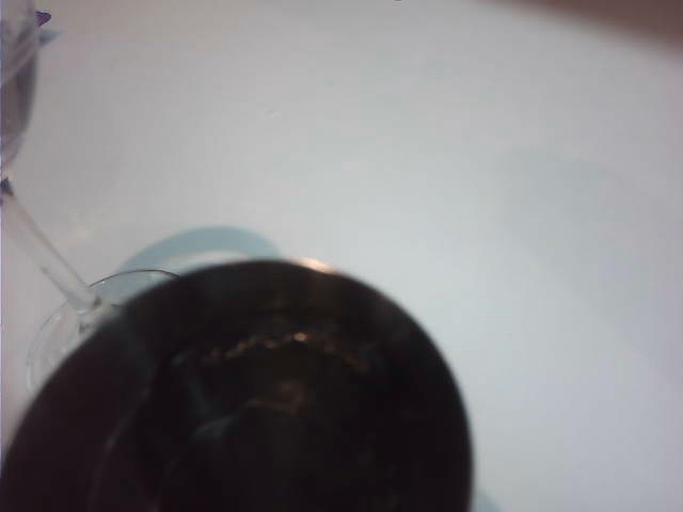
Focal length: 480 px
1. Is distance camera to point x=95, y=300 smaller than 40 centimetres?
yes
2. how far is it point x=95, y=300 to point x=28, y=236
(in cm)
3.9
3. How much deeper does point x=28, y=236 sit in the image than point x=15, y=94, in cm?
3.5
4. the depth at point x=442, y=137, in cm?
26.8
5. is the camera less than 70 centimetres away from point x=144, y=44
yes
6. Estimate the real-world distance between point x=15, y=94 and point x=144, y=44. (in cm)
29.8
